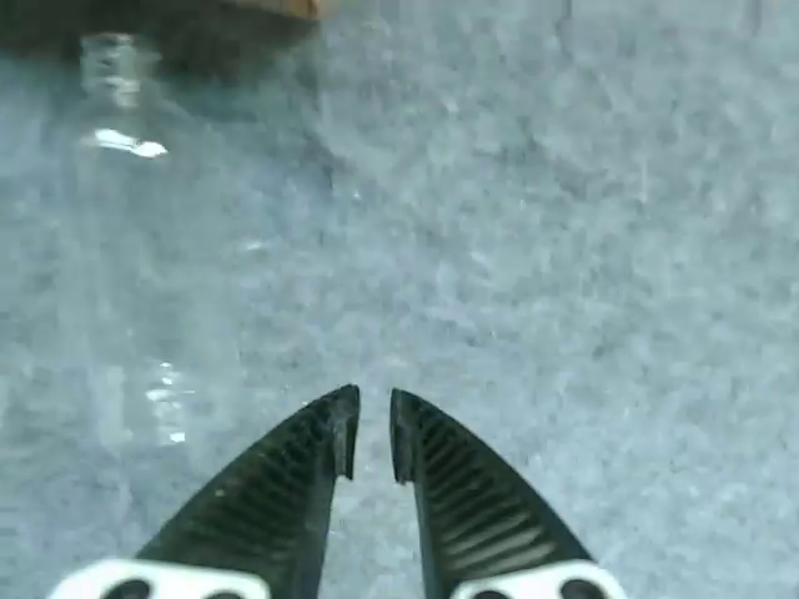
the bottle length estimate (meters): 0.132
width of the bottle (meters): 0.052
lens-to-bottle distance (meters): 0.185
